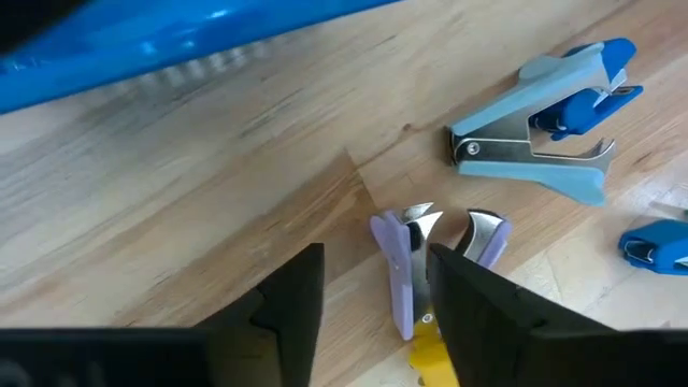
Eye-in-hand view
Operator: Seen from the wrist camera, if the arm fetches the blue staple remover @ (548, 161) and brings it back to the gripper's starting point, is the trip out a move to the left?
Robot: No.
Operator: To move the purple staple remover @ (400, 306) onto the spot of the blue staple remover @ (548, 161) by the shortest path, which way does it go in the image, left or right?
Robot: Right.
